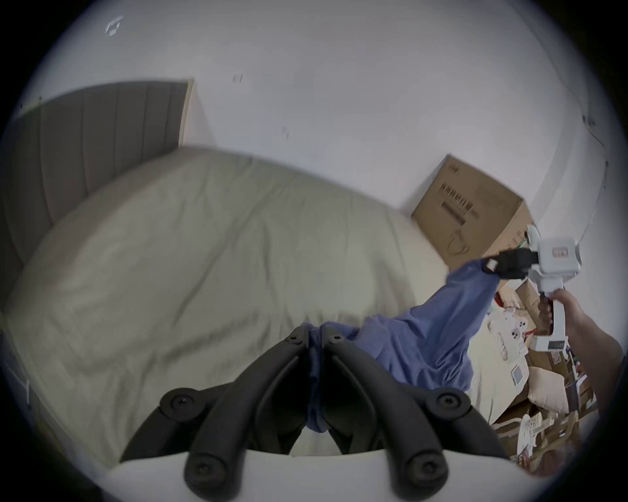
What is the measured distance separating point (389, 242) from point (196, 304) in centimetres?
64.3

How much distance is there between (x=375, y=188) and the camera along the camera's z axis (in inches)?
40.90

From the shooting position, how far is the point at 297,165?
3.081 feet

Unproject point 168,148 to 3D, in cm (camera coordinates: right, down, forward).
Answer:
(-72.8, -51.9, 64.5)

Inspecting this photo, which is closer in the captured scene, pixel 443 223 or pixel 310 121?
pixel 310 121

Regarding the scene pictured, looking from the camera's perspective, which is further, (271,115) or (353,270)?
(271,115)

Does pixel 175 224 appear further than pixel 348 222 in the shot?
No

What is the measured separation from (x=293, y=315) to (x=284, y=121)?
0.908 metres

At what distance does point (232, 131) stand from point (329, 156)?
0.537m

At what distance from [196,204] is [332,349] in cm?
50.1

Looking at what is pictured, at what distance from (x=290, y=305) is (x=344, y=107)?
939 millimetres

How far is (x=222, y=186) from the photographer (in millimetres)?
536

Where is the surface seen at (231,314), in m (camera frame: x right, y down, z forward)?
(-0.129, 0.099, 0.263)

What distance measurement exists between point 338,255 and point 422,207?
0.919 m

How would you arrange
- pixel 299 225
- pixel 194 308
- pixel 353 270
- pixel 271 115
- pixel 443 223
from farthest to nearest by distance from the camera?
pixel 443 223 > pixel 271 115 > pixel 299 225 > pixel 353 270 > pixel 194 308

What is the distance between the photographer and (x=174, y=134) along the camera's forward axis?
0.644 metres

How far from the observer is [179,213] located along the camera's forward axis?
372mm

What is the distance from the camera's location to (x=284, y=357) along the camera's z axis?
0.246 ft

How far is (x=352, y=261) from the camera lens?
0.484m

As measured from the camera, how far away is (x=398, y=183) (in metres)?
1.016

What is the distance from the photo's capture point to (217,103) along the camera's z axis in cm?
67.0

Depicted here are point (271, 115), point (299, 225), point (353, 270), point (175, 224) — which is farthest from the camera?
point (271, 115)

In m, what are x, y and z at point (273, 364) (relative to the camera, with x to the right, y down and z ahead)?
(-0.017, 0.048, 0.069)
